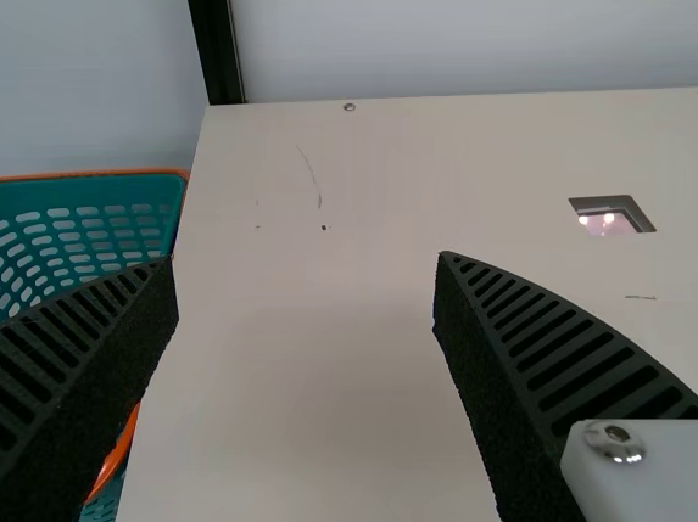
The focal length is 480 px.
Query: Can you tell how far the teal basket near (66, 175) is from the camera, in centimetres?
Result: 56.2 cm
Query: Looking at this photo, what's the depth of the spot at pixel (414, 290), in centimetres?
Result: 38.6 cm
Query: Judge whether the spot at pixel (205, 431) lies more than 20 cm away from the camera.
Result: Yes
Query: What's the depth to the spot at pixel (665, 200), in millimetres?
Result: 474 mm
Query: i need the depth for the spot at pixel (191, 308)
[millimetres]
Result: 365 mm
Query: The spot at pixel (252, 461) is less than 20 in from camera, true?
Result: Yes
